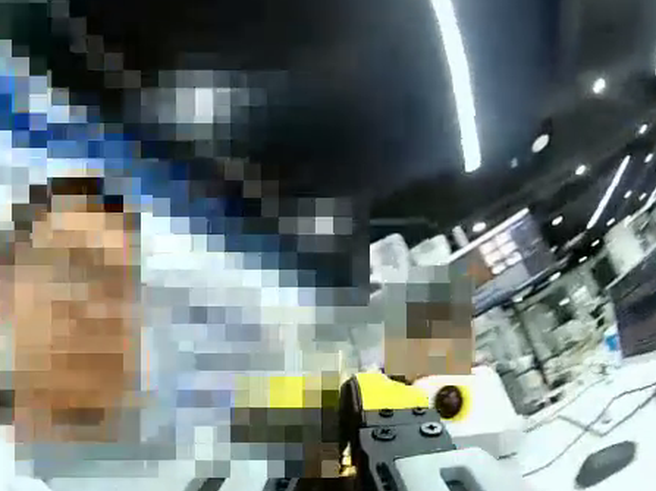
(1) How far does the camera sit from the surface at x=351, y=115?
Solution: Measured from the camera, the surface at x=351, y=115 is 212.6 cm away.
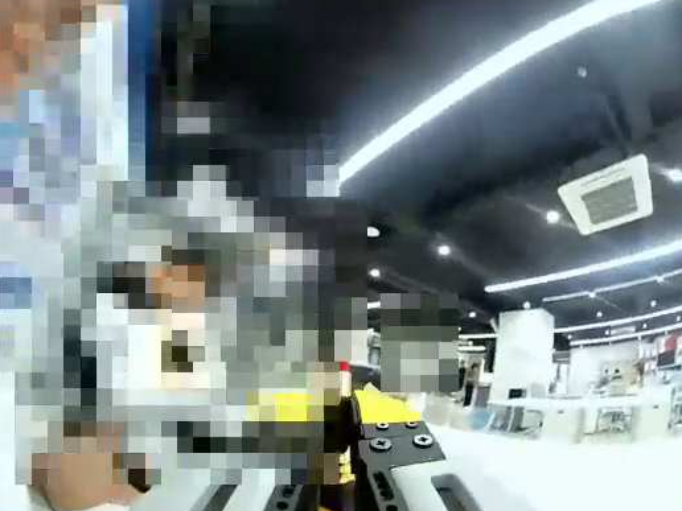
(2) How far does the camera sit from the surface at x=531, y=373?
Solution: Measured from the camera, the surface at x=531, y=373 is 450.4 cm away.
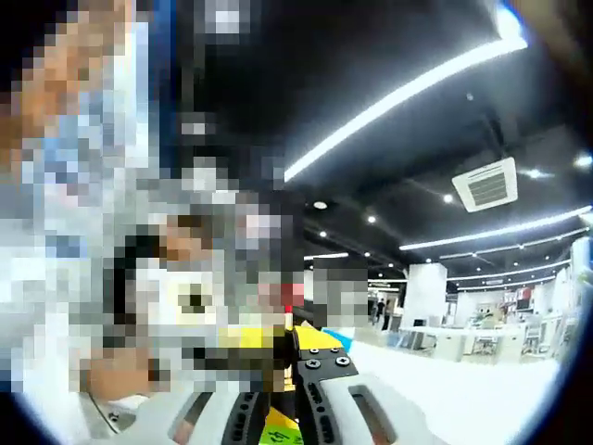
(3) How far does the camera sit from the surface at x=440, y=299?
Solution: Measured from the camera, the surface at x=440, y=299 is 459.6 cm away.
